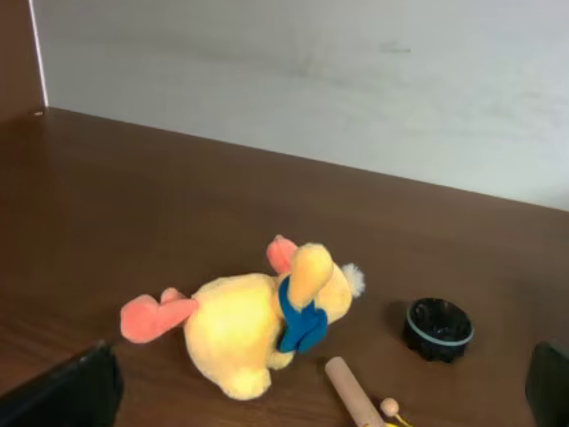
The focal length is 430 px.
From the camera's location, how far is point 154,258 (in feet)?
1.320

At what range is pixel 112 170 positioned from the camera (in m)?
0.548

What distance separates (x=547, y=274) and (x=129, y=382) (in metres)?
0.404

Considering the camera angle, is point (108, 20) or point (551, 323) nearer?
point (551, 323)

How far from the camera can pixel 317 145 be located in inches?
24.54

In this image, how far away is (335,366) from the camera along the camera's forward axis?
0.973 feet

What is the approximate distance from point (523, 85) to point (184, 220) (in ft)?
1.441

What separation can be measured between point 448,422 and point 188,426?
6.56 inches

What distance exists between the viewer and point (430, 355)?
0.317m

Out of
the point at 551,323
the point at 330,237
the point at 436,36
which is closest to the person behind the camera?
the point at 551,323

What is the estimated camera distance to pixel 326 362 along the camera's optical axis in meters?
0.313

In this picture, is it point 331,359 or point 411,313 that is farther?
point 411,313

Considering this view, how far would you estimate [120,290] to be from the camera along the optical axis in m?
0.364

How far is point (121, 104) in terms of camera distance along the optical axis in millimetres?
682

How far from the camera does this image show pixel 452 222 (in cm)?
50.8

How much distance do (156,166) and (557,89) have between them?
0.514 m

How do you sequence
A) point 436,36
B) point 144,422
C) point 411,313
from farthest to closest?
1. point 436,36
2. point 411,313
3. point 144,422

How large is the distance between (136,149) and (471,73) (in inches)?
17.78

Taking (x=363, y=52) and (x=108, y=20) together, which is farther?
(x=108, y=20)

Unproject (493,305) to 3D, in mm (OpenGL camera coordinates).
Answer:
(193, -85, -380)

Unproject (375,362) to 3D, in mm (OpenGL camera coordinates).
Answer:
(68, -111, -315)

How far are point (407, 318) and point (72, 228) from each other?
32.3 cm

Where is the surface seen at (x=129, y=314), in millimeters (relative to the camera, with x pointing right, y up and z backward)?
(-91, -60, -266)
